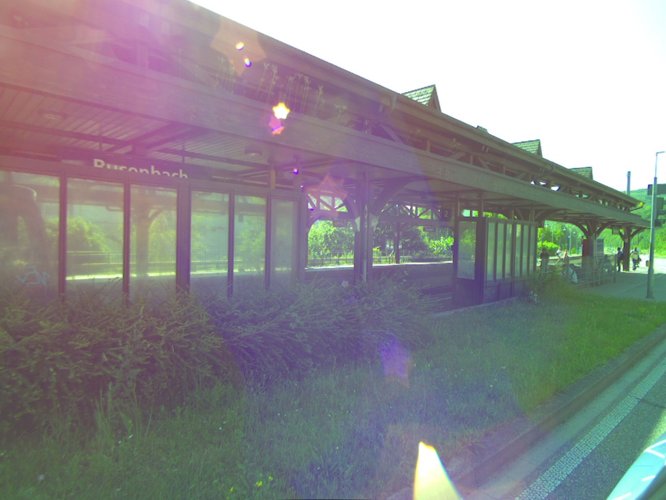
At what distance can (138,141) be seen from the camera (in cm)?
555

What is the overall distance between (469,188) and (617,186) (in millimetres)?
18152

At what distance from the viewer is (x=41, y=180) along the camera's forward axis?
3.89 metres

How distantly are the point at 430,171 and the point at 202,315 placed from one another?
7.83 meters

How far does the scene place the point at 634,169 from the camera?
4982 cm

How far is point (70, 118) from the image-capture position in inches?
180

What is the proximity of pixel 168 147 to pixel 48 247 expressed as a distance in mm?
2501

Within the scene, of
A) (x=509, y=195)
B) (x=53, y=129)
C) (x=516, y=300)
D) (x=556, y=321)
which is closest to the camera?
(x=53, y=129)

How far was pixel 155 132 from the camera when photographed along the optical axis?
5.07 metres

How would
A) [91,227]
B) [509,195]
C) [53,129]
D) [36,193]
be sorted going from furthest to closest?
1. [509,195]
2. [53,129]
3. [91,227]
4. [36,193]

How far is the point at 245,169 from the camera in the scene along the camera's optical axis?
801 centimetres

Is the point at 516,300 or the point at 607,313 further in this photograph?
the point at 516,300

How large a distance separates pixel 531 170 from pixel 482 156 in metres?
3.99

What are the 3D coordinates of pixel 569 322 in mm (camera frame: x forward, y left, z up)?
(7406, -4200, -1238)

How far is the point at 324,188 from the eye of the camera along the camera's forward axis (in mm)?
10272

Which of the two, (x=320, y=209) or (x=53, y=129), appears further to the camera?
(x=320, y=209)

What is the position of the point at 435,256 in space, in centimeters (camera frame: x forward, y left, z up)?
(3921, -968, -62)

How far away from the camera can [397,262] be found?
33146mm

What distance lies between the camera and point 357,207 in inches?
361

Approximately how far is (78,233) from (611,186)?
2560 centimetres

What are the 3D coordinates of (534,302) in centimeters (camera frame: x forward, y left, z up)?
(1031, -497, -125)

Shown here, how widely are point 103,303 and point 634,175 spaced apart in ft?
198

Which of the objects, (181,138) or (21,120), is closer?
(21,120)
